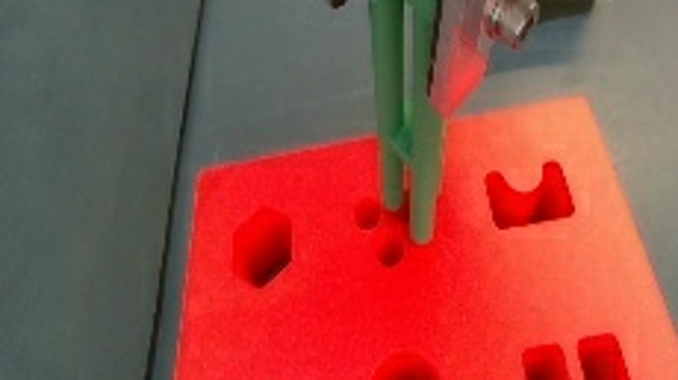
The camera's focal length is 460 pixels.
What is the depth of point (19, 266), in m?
0.24
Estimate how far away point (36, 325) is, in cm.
23.6
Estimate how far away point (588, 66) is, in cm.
34.1
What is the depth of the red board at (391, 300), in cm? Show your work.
True span: about 22.8 cm
Opposite edges: (187, 303), (659, 297)
Apparent span = sqrt((659 - 187)^2 + (303 - 297)^2) = 472 px
Depth = focal length * true span / apparent span = 460 * 22.8 / 472 = 22.2 cm
